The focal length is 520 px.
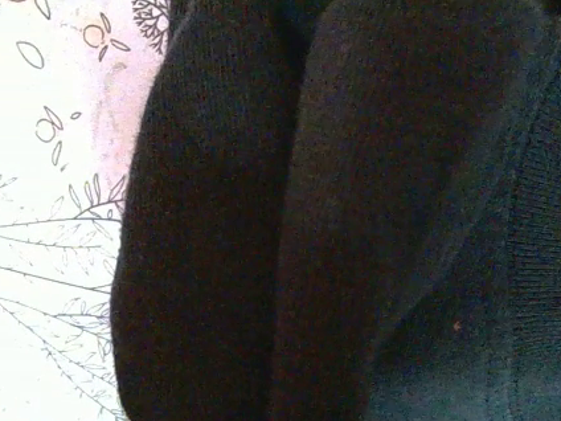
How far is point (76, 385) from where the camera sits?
156 mm

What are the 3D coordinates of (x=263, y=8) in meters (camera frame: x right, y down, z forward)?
(-0.003, -0.038, 0.101)

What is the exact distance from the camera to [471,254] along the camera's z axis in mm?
123

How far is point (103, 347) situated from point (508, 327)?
113 mm

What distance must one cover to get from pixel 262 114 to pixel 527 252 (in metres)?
0.073

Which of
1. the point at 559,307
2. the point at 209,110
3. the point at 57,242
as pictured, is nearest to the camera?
the point at 209,110

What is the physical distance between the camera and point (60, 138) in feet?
0.459

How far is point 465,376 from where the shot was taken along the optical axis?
0.424 ft

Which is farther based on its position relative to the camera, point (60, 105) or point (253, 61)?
point (60, 105)

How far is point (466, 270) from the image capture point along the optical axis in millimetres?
124

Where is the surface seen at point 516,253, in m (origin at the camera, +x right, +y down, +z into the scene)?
(0.056, 0.010, 0.123)

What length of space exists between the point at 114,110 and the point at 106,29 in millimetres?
20

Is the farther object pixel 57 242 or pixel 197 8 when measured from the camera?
pixel 57 242

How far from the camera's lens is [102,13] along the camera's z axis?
5.21 inches

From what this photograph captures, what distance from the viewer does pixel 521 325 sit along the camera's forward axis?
0.125 meters

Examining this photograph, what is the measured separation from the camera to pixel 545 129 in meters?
0.119

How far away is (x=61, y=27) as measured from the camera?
0.134 metres

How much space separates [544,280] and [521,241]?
1.1 cm

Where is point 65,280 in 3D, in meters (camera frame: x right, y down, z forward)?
(-0.063, 0.020, 0.149)

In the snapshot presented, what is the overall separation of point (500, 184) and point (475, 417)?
0.063 meters

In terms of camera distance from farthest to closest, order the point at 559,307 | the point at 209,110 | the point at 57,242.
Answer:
the point at 57,242
the point at 559,307
the point at 209,110

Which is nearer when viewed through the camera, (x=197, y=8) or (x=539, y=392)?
(x=197, y=8)

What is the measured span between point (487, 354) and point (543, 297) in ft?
0.063
